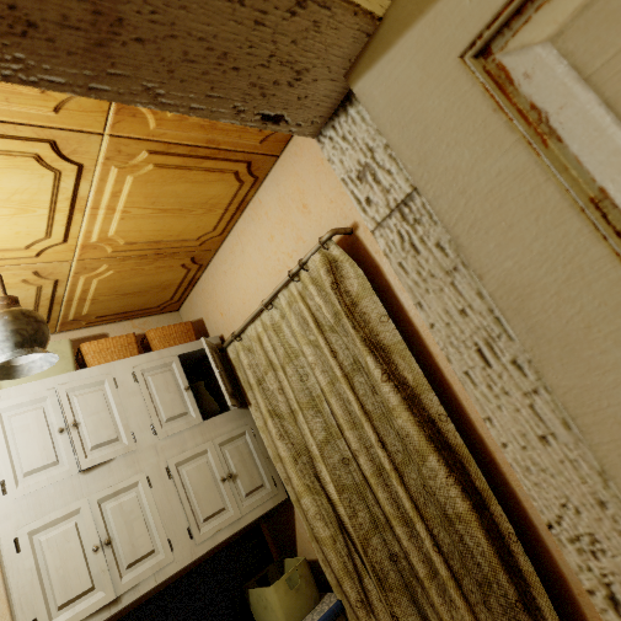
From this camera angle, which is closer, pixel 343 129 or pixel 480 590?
pixel 343 129

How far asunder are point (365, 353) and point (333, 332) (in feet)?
0.89

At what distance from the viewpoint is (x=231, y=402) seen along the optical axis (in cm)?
233

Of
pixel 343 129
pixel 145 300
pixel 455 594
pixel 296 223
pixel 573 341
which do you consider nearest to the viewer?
pixel 573 341

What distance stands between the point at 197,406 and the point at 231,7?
2.43m

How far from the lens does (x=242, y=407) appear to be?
2.56 m

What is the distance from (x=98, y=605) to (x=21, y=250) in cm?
157

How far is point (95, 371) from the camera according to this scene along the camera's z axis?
7.18ft

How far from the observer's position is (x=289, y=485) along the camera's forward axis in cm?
227

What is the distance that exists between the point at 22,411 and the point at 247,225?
4.77ft

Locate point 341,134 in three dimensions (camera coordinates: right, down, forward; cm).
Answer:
(6, -31, 68)

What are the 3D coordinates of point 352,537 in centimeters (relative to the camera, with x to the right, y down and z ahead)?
(20, 108, 191)

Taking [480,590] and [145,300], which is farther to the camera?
[145,300]

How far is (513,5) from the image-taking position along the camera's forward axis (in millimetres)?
439

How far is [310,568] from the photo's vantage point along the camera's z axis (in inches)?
97.2

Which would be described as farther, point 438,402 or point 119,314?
point 119,314

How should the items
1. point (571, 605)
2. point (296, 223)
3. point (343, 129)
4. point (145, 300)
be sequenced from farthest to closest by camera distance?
point (145, 300)
point (296, 223)
point (571, 605)
point (343, 129)

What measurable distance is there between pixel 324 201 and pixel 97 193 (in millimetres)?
991

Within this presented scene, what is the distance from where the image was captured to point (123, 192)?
1.76 meters

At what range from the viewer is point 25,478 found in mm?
1833

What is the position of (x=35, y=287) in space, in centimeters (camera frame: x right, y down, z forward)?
(-143, -13, 209)

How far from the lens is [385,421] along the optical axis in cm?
172

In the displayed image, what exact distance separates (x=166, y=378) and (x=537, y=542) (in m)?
1.97
